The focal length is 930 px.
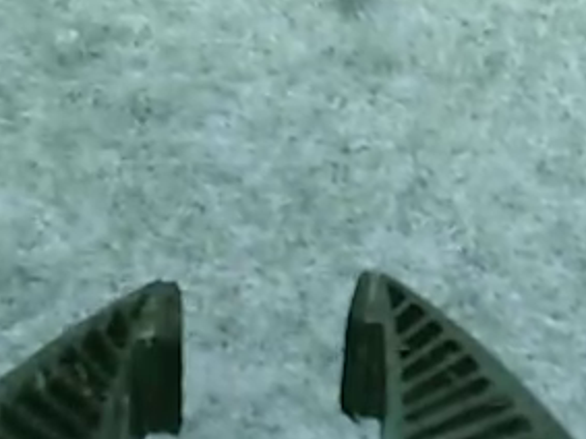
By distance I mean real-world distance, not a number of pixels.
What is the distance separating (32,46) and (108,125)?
0.021 m

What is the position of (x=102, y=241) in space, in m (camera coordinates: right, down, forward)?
(-0.034, 0.004, 0.167)

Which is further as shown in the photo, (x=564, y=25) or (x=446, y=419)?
(x=564, y=25)

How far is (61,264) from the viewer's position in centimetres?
16.5

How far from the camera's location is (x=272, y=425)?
0.546 feet

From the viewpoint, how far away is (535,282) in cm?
18.4

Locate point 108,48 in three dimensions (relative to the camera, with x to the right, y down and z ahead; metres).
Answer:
(-0.035, -0.033, 0.176)

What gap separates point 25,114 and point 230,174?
40mm

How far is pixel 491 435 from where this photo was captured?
4.11 inches

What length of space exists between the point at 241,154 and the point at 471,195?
0.151 feet

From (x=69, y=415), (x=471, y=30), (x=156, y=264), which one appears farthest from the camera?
(x=471, y=30)

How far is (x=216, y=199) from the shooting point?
0.569ft

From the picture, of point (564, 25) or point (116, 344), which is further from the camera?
point (564, 25)

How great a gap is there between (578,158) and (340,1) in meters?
0.058

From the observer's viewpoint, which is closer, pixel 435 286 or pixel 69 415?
pixel 69 415

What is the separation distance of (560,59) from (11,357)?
0.408ft

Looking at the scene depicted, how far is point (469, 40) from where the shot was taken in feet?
0.635

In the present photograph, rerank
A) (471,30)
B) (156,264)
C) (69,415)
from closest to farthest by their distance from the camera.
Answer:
(69,415) < (156,264) < (471,30)

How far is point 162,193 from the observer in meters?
0.172

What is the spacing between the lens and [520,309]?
18.2 centimetres

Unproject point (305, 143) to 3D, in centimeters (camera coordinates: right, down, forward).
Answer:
(0.2, -1.5, 18.0)

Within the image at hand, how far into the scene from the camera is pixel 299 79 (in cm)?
18.3

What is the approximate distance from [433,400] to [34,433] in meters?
0.044
